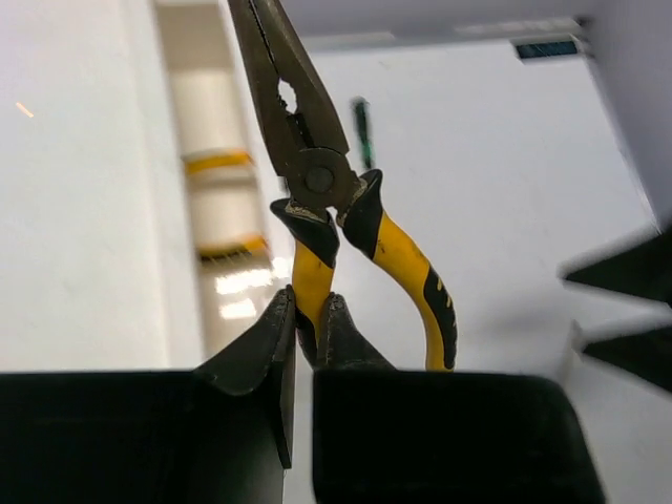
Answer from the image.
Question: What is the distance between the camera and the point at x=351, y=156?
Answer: 0.506 meters

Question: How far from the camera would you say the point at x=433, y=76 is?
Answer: 0.559 meters

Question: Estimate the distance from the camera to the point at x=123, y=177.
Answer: 0.217 meters

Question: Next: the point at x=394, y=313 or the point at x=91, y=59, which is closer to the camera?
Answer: The point at x=91, y=59

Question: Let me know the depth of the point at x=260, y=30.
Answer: 0.095 meters

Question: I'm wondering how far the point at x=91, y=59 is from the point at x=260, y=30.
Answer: 0.189 meters

